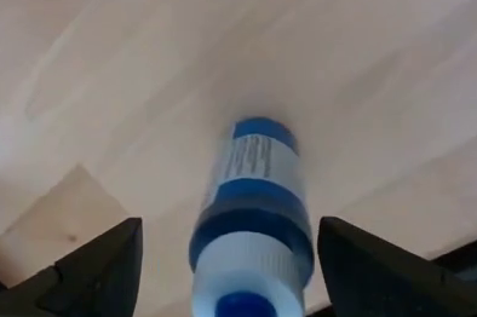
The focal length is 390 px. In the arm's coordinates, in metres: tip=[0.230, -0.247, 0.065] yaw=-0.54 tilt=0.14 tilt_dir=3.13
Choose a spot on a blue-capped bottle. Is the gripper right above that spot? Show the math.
Blue-capped bottle: pixel (250, 245)
Spot straight below the gripper: (218, 234)
Gap right in the image: about 0.007 m
Gap up in the image: about 0.005 m, after correcting for the viewing angle (in raw pixels, the point is below the landing spot)
Image right, in the arm's axes = (cos(yaw), sin(yaw)) = (cos(-0.54), sin(-0.54)) = (0.858, -0.514)
Image up, in the arm's axes = (-sin(yaw), cos(yaw)) = (0.514, 0.858)
Move = gap right * image right + gap up * image up = 0.007 * (0.858, -0.514) + 0.005 * (0.514, 0.858) = (0.009, 0.001) m
Goal = tip + move = (0.230, -0.247) + (0.009, 0.001) = (0.239, -0.246) m
Distance to move = sqrt(0.009^2 + 0.001^2) = 0.009 m
Lined up (within 0.02 m)? 0.009 < 0.02, so yes
